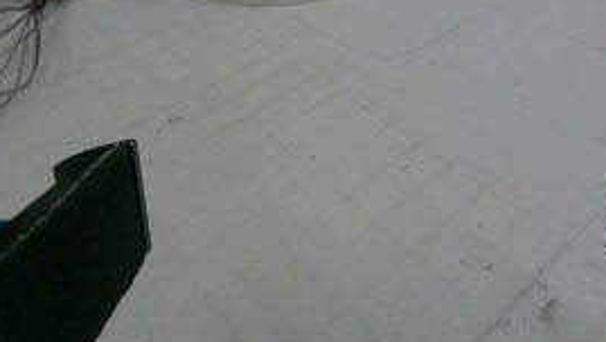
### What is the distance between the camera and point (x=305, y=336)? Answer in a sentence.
I'd say 7.0 inches.

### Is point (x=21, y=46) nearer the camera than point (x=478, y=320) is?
No.

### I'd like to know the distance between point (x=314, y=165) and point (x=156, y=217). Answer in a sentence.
It's about 2.9 inches.

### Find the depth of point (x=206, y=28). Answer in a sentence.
I'd estimate 13.1 inches.

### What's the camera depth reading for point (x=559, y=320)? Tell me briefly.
Maybe 6.6 inches.

